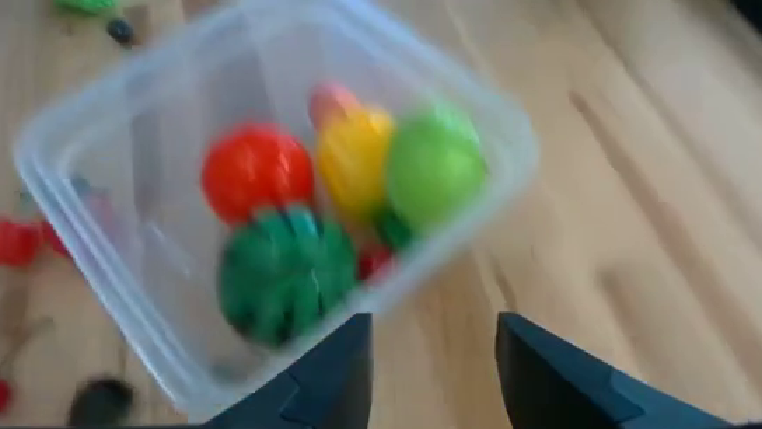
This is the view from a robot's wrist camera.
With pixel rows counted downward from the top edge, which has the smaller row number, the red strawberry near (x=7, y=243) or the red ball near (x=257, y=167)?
the red ball
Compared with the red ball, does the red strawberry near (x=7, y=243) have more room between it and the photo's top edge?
yes
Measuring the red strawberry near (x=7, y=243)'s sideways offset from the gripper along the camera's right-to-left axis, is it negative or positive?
positive
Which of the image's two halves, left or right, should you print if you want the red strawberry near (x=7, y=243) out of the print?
right
